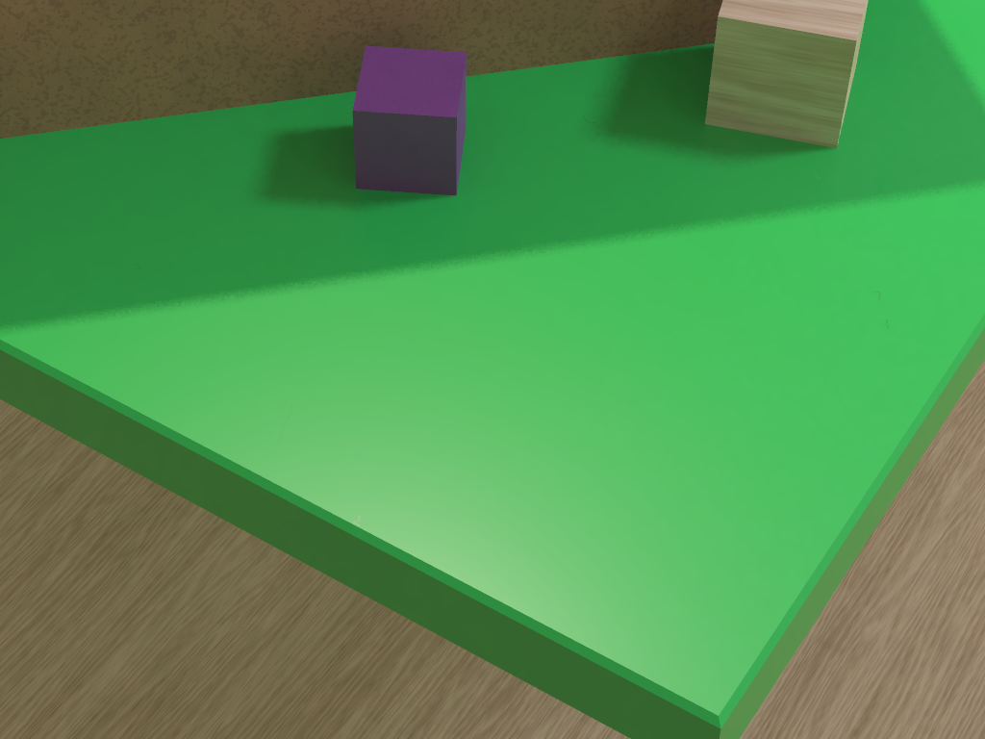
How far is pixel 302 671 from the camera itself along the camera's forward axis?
1.341 m

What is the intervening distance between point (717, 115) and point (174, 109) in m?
0.184

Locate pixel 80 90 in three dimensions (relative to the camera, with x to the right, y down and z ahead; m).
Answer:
(-0.137, -0.093, 0.668)

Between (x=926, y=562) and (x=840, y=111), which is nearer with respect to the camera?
(x=840, y=111)

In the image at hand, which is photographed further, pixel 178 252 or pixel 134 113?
pixel 134 113

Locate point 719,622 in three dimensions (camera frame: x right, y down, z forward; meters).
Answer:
(0.061, 0.068, 0.543)

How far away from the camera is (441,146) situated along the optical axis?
644mm

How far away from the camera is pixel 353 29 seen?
0.675 m

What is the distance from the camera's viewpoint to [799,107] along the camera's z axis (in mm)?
669

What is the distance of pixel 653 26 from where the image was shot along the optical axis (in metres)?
0.704

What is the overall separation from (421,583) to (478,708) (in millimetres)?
780

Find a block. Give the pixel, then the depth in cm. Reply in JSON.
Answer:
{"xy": [785, 67], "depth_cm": 66.0}

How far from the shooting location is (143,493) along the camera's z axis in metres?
1.443

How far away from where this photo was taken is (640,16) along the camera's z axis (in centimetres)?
69.9

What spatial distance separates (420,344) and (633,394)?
0.067m

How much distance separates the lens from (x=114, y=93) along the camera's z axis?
0.672 m

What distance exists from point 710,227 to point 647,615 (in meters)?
0.157

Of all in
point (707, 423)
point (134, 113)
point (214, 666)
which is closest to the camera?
point (707, 423)
